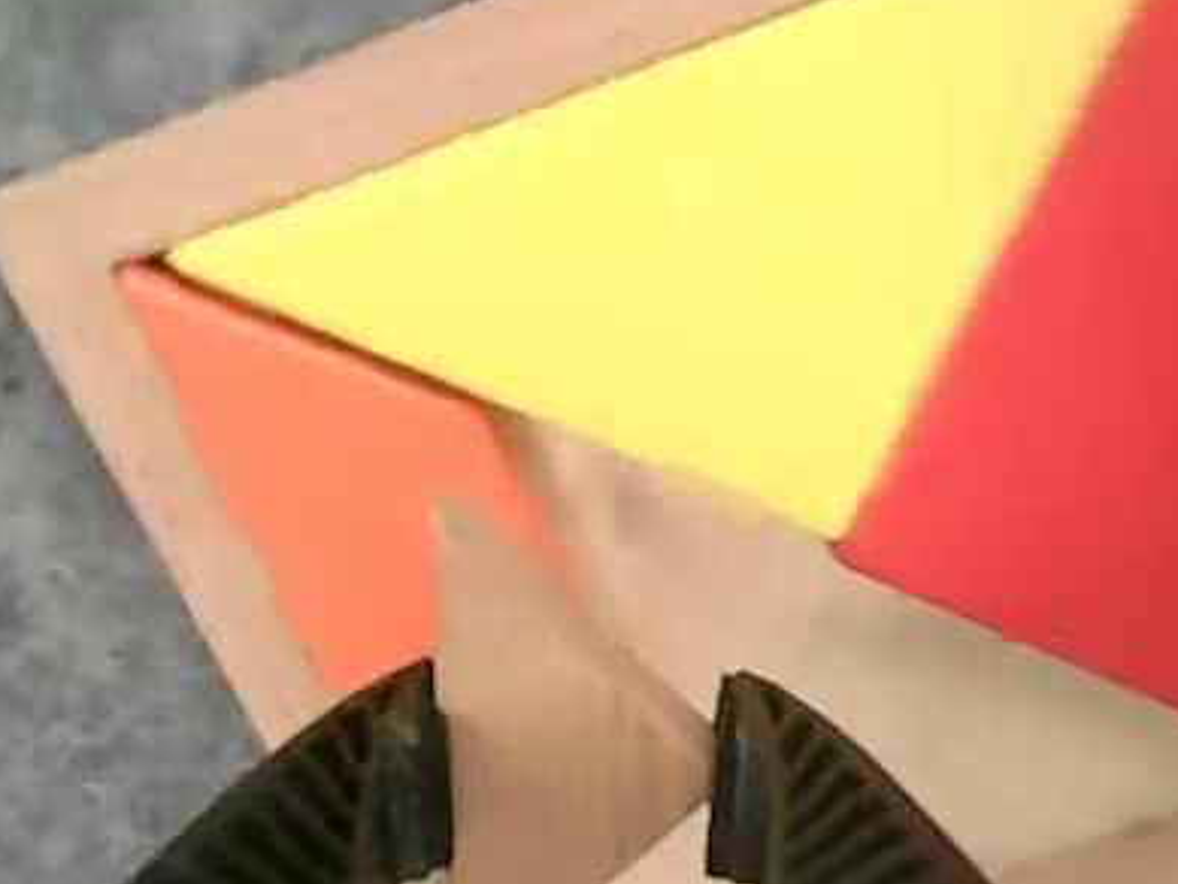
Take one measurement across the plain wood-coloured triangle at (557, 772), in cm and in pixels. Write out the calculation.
True span ≈ 2.1 cm
Edge pixels: (455, 776), (706, 768)
Span in the image = √((706 - 455)² + (776 - 768)²) = 251 px
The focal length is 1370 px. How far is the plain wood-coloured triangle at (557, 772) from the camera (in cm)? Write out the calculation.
Distance from the camera = focal length × true span / span in the image = 1370 × 2.1 / 251 = 11.5 cm
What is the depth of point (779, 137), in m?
0.124
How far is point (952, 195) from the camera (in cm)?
12.7
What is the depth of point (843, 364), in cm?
13.2
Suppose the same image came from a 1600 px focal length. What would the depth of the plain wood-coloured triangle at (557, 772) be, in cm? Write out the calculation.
Distance from the camera = focal length × true span / span in the image = 1600 × 2.1 / 251 = 13.4 cm
